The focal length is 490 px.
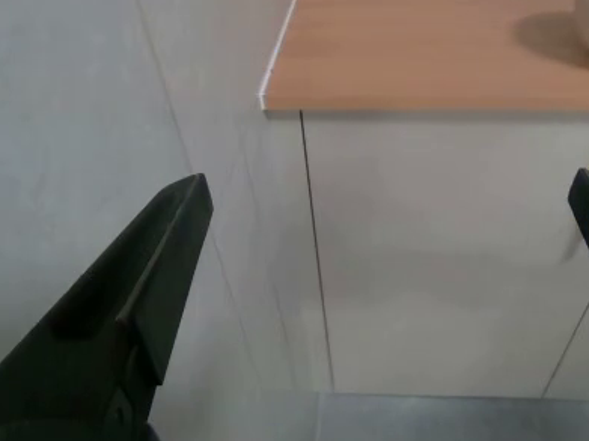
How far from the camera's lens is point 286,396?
27.40 inches

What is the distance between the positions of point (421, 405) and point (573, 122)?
2.499ft

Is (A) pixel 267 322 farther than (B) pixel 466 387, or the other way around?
(B) pixel 466 387

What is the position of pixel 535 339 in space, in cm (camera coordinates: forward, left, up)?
(76.3, -39.5, -19.6)

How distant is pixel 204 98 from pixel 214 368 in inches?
7.58

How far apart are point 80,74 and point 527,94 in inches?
15.66

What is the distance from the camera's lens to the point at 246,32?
411 millimetres

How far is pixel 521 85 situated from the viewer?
1.491ft

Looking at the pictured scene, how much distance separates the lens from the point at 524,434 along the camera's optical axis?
968 millimetres

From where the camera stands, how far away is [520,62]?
0.489m

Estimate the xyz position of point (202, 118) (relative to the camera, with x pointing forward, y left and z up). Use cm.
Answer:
(31.6, 5.7, 6.5)

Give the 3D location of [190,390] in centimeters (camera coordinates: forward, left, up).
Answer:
(33.0, 6.6, -11.0)

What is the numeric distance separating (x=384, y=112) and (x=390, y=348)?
19.30 inches

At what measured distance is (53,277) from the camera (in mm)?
184

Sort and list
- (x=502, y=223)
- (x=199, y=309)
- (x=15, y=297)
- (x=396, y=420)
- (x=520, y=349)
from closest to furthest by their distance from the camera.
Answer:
(x=15, y=297) < (x=199, y=309) < (x=502, y=223) < (x=520, y=349) < (x=396, y=420)

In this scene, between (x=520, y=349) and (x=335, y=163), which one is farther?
(x=520, y=349)

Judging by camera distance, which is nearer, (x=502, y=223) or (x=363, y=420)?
(x=502, y=223)

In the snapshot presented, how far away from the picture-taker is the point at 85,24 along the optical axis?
0.192 metres

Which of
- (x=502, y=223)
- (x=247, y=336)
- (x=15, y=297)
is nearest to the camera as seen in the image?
(x=15, y=297)

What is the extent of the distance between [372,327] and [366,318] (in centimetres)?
2.7

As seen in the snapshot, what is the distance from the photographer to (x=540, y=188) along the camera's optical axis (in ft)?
1.729

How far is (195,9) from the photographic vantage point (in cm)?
29.7

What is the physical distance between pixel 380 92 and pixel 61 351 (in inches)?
16.44
